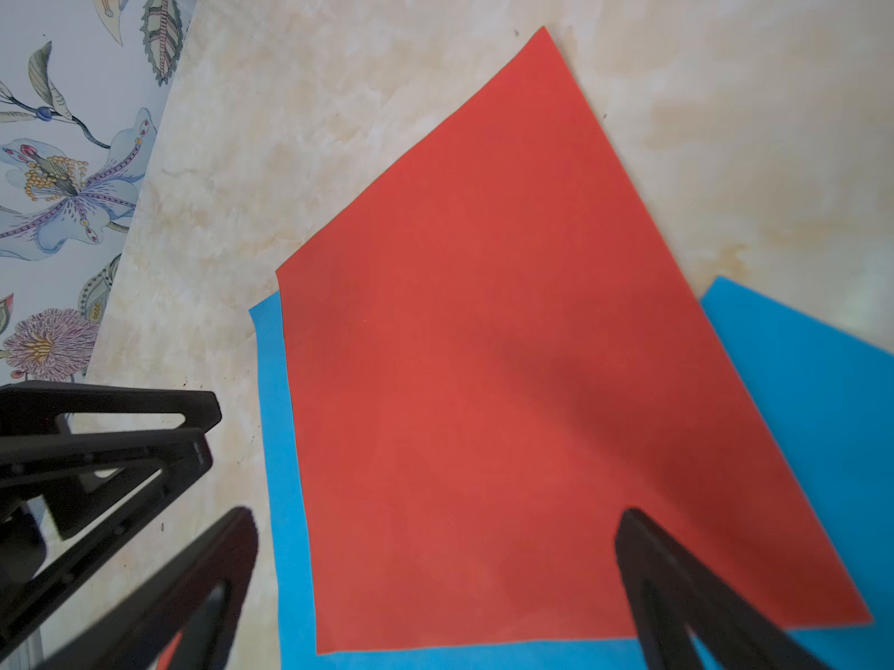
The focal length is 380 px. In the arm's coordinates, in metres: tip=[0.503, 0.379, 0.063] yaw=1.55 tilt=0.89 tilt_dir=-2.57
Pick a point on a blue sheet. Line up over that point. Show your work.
Blue sheet: at (878, 429)
Spot straight below the gripper: (511, 508)
Offset right in the picture ≈ 0.090 m
Offset up in the picture ≈ 0.027 m
Picture right, in the arm's axes = (cos(yaw), sin(yaw)) = (cos(1.55), sin(1.55)) = (0.021, 1.000)
Picture up, in the arm's axes = (-sin(yaw), cos(yaw)) = (-1.000, 0.021)
Move = offset right × picture right + offset up × picture up = 0.090 × (0.021, 1.000) + 0.027 × (-1.000, 0.021) = (-0.025, 0.091) m
New position = tip + move = (0.503, 0.379) + (-0.025, 0.091) = (0.478, 0.470) m
Distance to move = √((-0.025)² + 0.091²) = 0.094 m
Lined up already (within 0.02 m)? 0.094 ≥ 0.02, so no
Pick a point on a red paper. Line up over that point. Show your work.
Red paper: at (517, 387)
Spot straight below the gripper: (511, 508)
Offset right in the picture ≈ 0.003 m
Offset up in the picture ≈ 0.039 m
Picture right, in the arm's axes = (cos(yaw), sin(yaw)) = (cos(1.55), sin(1.55)) = (0.021, 1.000)
Picture up, in the arm's axes = (-sin(yaw), cos(yaw)) = (-1.000, 0.021)
Move = offset right × picture right + offset up × picture up = 0.003 × (0.021, 1.000) + 0.039 × (-1.000, 0.021) = (-0.039, 0.004) m
New position = tip + move = (0.503, 0.379) + (-0.039, 0.004) = (0.464, 0.383) m
Distance to move = √((-0.039)² + 0.004²) = 0.039 m
Lined up already (within 0.02 m)? 0.039 ≥ 0.02, so no
